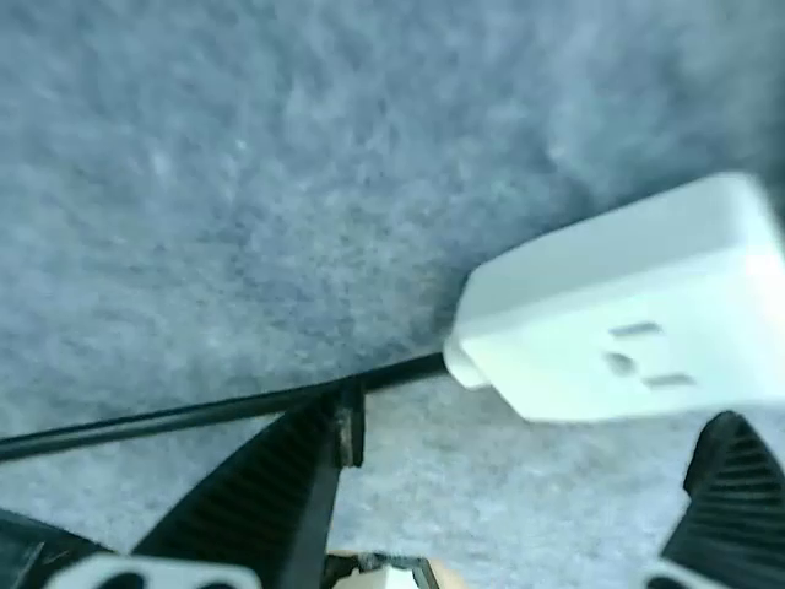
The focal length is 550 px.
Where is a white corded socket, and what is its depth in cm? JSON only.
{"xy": [644, 309], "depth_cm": 7.0}
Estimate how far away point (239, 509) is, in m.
0.084
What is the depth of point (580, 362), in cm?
8.1
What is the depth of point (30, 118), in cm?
8.9
